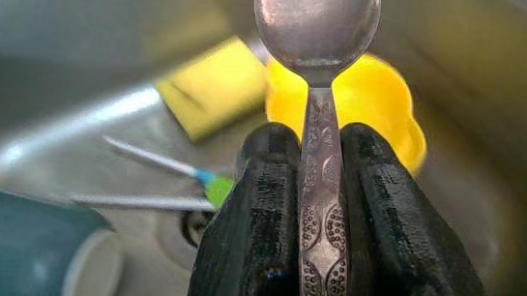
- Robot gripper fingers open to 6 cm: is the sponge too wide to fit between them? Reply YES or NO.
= YES
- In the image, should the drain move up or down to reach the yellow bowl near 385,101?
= up
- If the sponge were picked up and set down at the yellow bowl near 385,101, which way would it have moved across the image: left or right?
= right
